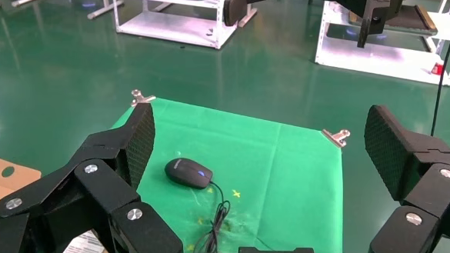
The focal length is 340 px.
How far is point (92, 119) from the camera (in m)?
2.00
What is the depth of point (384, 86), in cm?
243.9
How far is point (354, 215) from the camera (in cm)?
151.6
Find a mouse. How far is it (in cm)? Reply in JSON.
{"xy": [187, 172], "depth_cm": 67.5}
